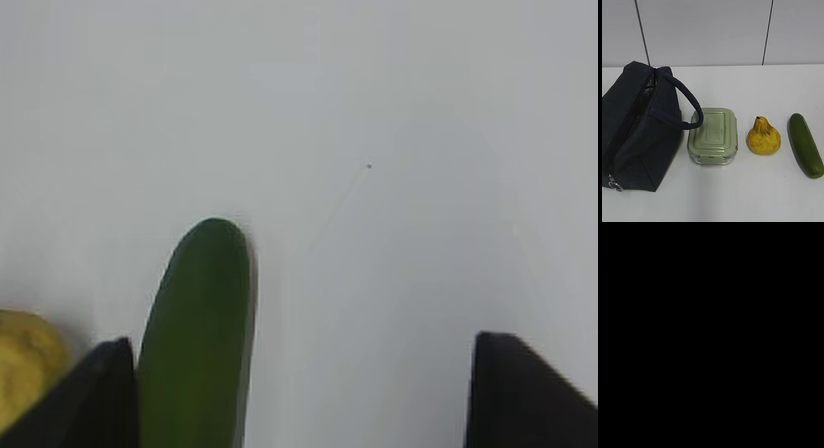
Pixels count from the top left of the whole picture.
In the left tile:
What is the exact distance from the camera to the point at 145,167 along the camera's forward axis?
0.465 m

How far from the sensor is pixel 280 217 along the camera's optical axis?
43.8cm

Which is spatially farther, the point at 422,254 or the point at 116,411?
the point at 422,254

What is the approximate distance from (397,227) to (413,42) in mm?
137

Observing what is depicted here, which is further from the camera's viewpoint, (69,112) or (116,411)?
(69,112)

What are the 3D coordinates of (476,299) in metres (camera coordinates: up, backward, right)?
(-0.037, -0.401, 0.088)

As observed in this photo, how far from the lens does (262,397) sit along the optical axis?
1.258 ft

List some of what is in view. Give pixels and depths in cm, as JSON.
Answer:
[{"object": "cucumber", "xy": [190, 408], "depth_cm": 34.0}]

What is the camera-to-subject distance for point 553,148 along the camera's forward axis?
447 mm

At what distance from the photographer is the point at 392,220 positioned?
0.431m

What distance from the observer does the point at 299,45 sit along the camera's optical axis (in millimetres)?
509

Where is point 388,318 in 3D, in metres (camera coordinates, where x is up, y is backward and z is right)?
(-0.046, -0.399, 0.044)

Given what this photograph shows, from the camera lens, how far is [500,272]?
40.8 centimetres

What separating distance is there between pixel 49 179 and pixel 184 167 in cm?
7.7

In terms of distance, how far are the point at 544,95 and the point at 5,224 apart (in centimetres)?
31.1

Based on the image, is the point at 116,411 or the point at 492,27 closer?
the point at 116,411

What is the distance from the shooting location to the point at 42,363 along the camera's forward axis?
35.3cm

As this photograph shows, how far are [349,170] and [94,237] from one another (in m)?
0.143
